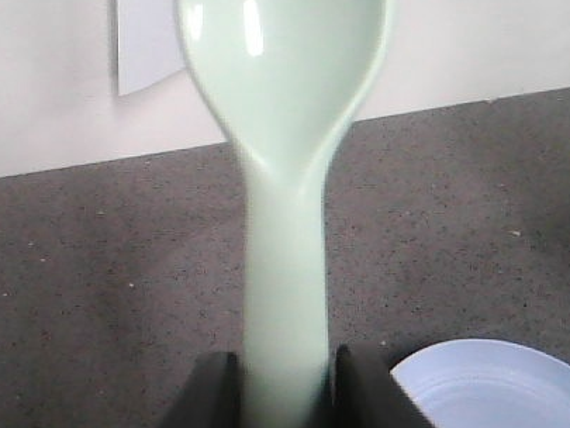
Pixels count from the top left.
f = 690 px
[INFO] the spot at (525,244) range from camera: 648 mm
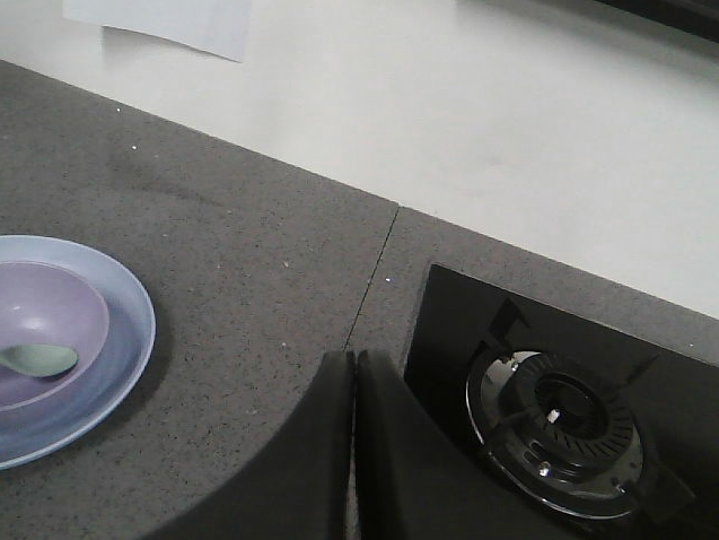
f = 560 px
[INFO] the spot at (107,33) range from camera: 686 mm
